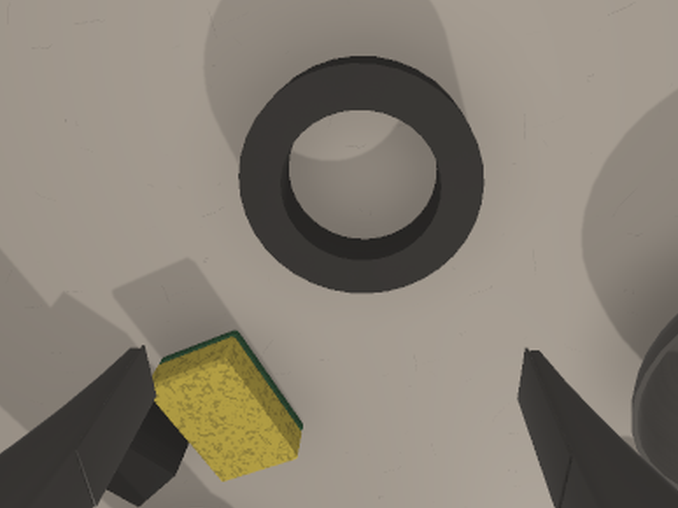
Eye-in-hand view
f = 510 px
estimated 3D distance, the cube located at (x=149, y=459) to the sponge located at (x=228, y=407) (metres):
0.057
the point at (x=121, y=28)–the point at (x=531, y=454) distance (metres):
0.351
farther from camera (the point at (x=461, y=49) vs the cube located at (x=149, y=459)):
cube located at (x=149, y=459)
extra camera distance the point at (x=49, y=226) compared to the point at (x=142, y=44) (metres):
0.052
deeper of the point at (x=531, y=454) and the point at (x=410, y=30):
point at (x=531, y=454)
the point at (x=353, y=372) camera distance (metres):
0.326
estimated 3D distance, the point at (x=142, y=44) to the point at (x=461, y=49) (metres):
0.149
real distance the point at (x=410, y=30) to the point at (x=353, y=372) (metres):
0.203
